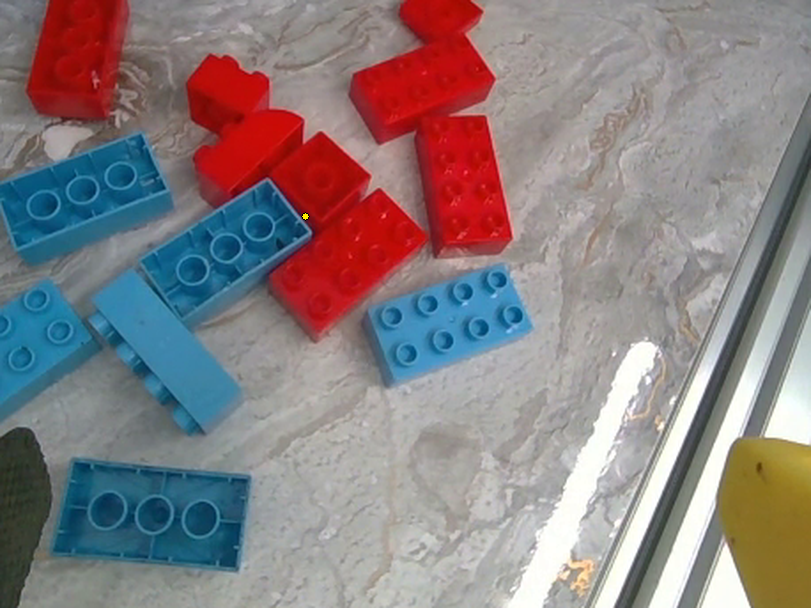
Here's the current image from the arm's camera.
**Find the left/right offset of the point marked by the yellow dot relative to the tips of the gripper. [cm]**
left: 2.9

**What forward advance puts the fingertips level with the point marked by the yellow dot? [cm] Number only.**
19.7

